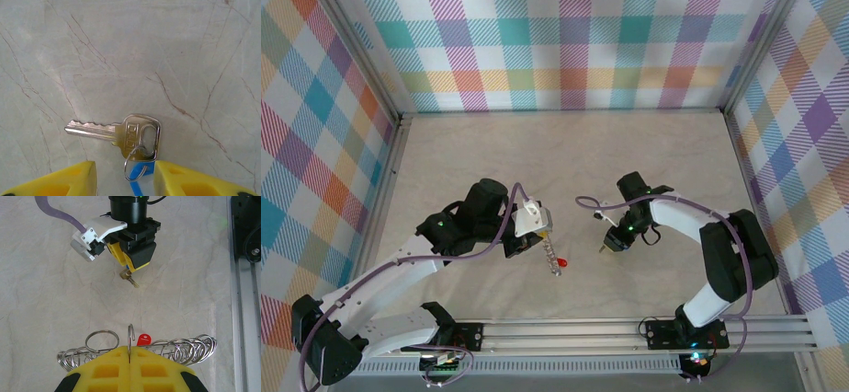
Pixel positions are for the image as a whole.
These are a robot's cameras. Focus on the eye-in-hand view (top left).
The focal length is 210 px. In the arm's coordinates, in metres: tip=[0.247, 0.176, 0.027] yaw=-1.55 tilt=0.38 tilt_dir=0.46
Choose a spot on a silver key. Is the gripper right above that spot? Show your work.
Silver key: at (129, 133)
Going straight down, the gripper lands at: (130, 156)
Error right in the image ~ 0.000 m
Error up in the image ~ 0.012 m
Image right, in the arm's axes = (cos(yaw), sin(yaw)) = (cos(-1.55), sin(-1.55)) = (0.021, -1.000)
Image up, in the arm's axes = (-sin(yaw), cos(yaw)) = (1.000, 0.021)
Move = error right * image right + error up * image up = 0.000 * (0.021, -1.000) + 0.012 * (1.000, 0.021) = (0.012, 0.000) m
Goal = tip + move = (0.247, 0.176) + (0.012, 0.000) = (0.259, 0.176) m
Distance to move = sqrt(0.012**2 + 0.000**2) = 0.012 m
Lined up (within 0.02 m)? 0.012 < 0.02, so yes
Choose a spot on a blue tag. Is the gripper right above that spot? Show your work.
Blue tag: at (140, 193)
Going straight down, the gripper lands at: (130, 156)
Error right in the image ~ 0.006 m
Error up in the image ~ -0.022 m
Image right, in the arm's axes = (cos(yaw), sin(yaw)) = (cos(-1.55), sin(-1.55)) = (0.021, -1.000)
Image up, in the arm's axes = (-sin(yaw), cos(yaw)) = (1.000, 0.021)
Move = error right * image right + error up * image up = 0.006 * (0.021, -1.000) + (-0.022) * (1.000, 0.021) = (-0.022, -0.006) m
Goal = tip + move = (0.247, 0.176) + (-0.022, -0.006) = (0.225, 0.170) m
Distance to move = sqrt((-0.022)**2 + (-0.006)**2) = 0.023 m
Lined up (within 0.02 m)? 0.023 >= 0.02, so no
